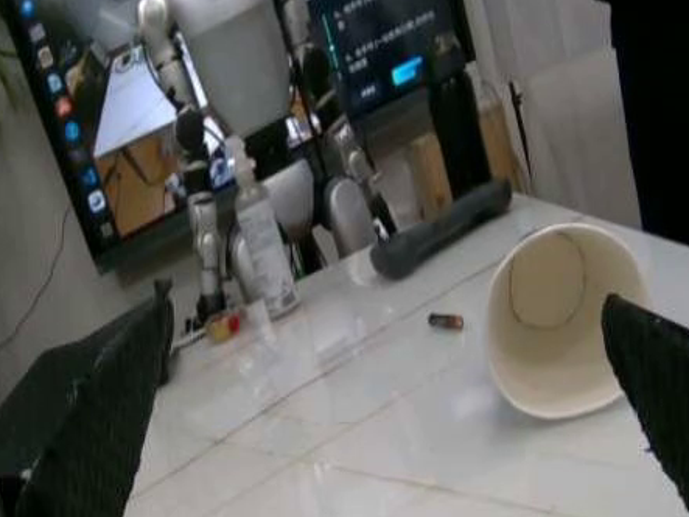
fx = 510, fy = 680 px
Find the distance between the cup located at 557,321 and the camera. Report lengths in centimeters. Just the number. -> 31.2
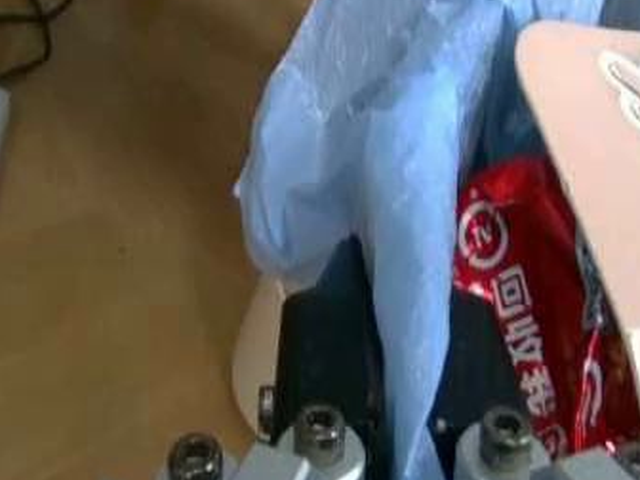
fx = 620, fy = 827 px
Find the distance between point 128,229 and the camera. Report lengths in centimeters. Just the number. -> 98.1
